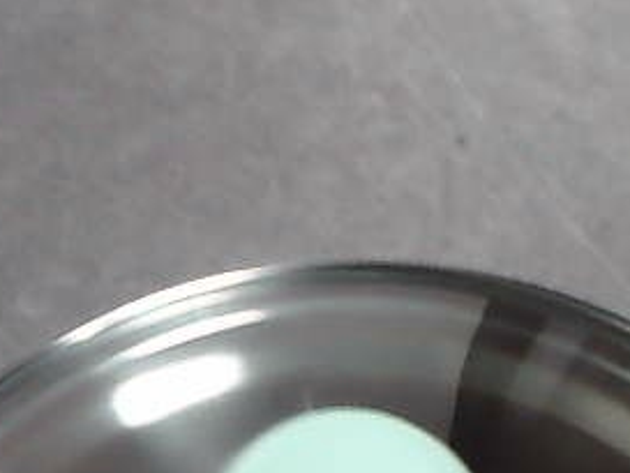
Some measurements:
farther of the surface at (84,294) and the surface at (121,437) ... the surface at (84,294)
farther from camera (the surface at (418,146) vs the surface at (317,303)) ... the surface at (418,146)
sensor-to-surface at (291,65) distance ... 0.504 metres
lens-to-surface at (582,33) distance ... 0.514 metres
